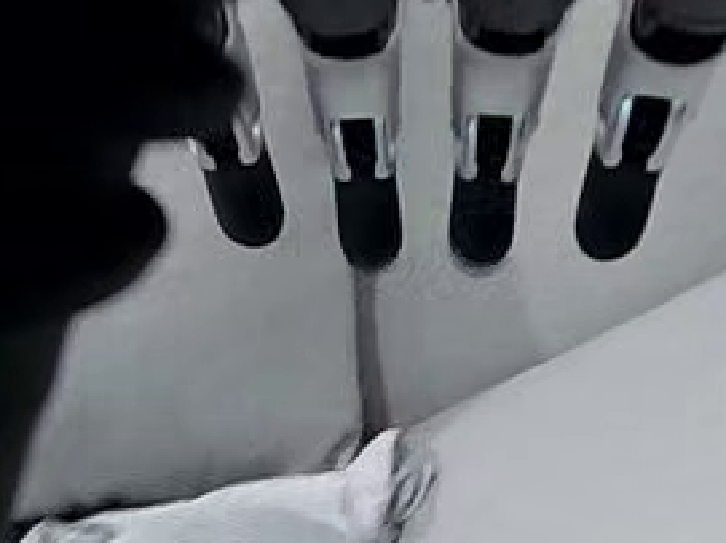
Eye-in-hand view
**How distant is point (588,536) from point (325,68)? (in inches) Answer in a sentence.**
The distance from point (325,68) to point (588,536) is 13.3 inches.

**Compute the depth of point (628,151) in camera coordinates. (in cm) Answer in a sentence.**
In camera coordinates, point (628,151) has a depth of 15.0 centimetres.

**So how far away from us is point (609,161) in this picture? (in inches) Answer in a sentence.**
From the viewpoint of this photo, point (609,161) is 6.1 inches away.

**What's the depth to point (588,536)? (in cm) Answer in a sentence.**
From the viewpoint of this photo, point (588,536) is 41.6 centimetres away.

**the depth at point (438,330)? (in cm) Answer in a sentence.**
Relative to the camera, point (438,330) sits at a depth of 64.0 centimetres.

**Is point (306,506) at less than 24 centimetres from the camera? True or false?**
False.

